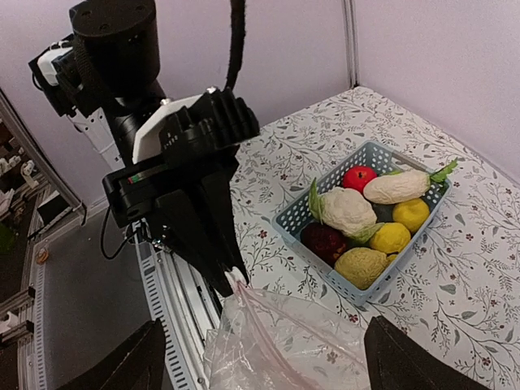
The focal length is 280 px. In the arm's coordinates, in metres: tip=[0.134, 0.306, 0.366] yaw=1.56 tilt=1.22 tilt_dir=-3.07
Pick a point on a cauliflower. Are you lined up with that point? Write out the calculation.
Cauliflower: pixel (342, 207)
Spot straight below the gripper: (317, 388)
Offset right in the picture ≈ 0.078 m
Offset up in the picture ≈ 0.264 m
Picture right, in the arm's axes = (cos(yaw), sin(yaw)) = (cos(1.56), sin(1.56)) = (0.011, 1.000)
Picture up, in the arm's axes = (-sin(yaw), cos(yaw)) = (-1.000, 0.011)
Move = offset right · picture right + offset up · picture up = 0.078 · (0.011, 1.000) + 0.264 · (-1.000, 0.011) = (-0.263, 0.081) m
New position = tip + move = (0.134, 0.306) + (-0.263, 0.081) = (-0.129, 0.387) m
Length of the move = √((-0.263)² + 0.081²) = 0.275 m
Lined up (within 0.02 m)? 0.275 ≥ 0.02, so no
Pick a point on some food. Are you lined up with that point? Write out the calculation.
Food: pixel (323, 240)
Spot straight below the gripper: (317, 388)
Offset right in the picture ≈ 0.039 m
Offset up in the picture ≈ 0.226 m
Picture right, in the arm's axes = (cos(yaw), sin(yaw)) = (cos(1.56), sin(1.56)) = (0.011, 1.000)
Picture up, in the arm's axes = (-sin(yaw), cos(yaw)) = (-1.000, 0.011)
Move = offset right · picture right + offset up · picture up = 0.039 · (0.011, 1.000) + 0.226 · (-1.000, 0.011) = (-0.226, 0.041) m
New position = tip + move = (0.134, 0.306) + (-0.226, 0.041) = (-0.092, 0.347) m
Length of the move = √((-0.226)² + 0.041²) = 0.230 m
Lined up (within 0.02 m)? 0.230 ≥ 0.02, so no
